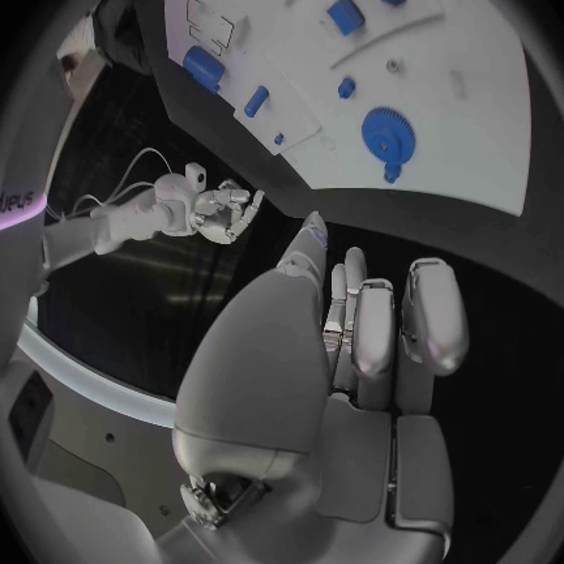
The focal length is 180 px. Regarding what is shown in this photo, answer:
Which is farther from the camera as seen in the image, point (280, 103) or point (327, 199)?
point (327, 199)

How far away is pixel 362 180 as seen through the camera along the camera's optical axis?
0.835 feet

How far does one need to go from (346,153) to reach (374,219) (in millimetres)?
166

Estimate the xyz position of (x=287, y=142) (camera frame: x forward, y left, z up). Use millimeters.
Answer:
(274, -7, 191)

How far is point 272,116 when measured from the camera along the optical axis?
233mm

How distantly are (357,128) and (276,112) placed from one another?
12.2cm

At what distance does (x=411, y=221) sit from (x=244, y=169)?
22.32 inches

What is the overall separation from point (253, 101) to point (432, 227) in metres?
0.299

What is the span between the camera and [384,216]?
0.303 m

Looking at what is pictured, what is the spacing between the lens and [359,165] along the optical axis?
22.8 centimetres

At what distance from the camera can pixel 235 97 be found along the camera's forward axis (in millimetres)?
243

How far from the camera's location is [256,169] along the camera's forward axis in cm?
54.7

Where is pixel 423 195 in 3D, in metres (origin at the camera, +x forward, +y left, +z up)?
(0.180, -0.185, 0.095)

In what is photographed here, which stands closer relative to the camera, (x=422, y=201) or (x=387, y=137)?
(x=387, y=137)

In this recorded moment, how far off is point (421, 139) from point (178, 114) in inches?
25.37

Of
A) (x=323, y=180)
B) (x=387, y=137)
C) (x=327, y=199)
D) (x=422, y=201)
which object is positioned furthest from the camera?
(x=327, y=199)

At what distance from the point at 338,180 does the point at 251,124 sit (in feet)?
0.596

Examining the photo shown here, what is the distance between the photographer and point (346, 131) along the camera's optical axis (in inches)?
7.37

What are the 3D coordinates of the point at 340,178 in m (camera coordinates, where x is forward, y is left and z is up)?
(0.292, -0.102, 0.151)

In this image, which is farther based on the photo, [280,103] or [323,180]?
[323,180]

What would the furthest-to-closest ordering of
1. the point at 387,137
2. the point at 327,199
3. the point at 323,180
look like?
the point at 327,199 → the point at 323,180 → the point at 387,137

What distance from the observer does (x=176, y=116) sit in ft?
1.456

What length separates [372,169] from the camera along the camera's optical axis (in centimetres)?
21.5
